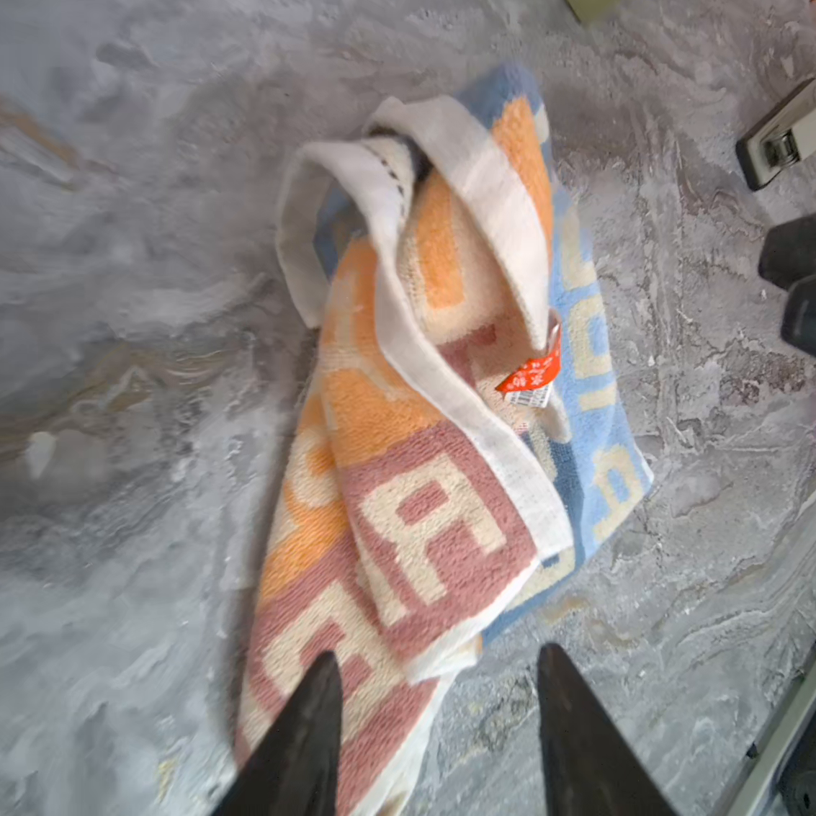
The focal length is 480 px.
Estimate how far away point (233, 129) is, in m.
0.18
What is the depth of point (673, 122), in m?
0.31
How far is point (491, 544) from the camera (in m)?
0.16
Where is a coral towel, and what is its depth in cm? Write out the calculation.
Position in the image: (450, 493)
Opposite edges: (435, 712), (486, 76)
Size in pixels = √((486 − 435)² + (712 − 76)²) = 638 px
Actual size ≈ 19.0 cm
Distance from the camera = focal length × actual size / size in pixels = 480 × 19.0 / 638 = 14.3 cm
